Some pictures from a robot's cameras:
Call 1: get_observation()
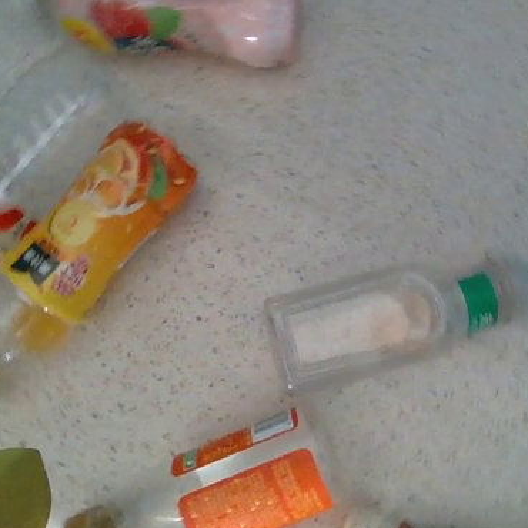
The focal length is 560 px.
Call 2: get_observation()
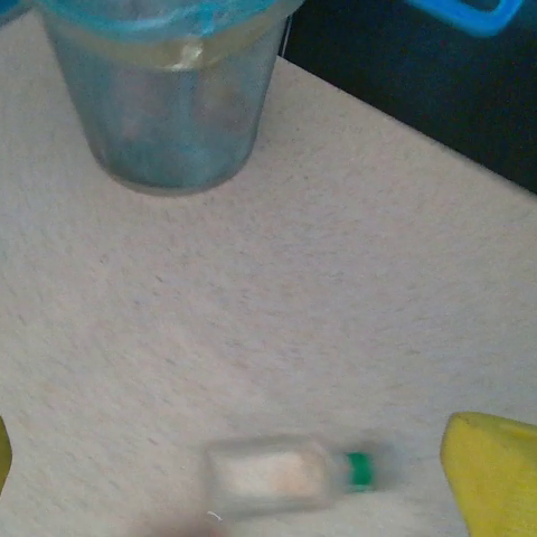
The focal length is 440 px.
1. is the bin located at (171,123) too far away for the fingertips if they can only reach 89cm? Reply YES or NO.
NO
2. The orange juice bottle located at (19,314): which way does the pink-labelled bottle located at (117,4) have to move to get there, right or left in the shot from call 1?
left
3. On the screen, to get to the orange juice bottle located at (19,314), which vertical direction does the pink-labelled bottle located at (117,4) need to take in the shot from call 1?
down
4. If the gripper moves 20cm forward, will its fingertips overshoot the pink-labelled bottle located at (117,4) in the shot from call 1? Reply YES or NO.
NO
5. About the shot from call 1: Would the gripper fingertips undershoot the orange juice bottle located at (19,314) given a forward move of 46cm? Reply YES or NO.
NO
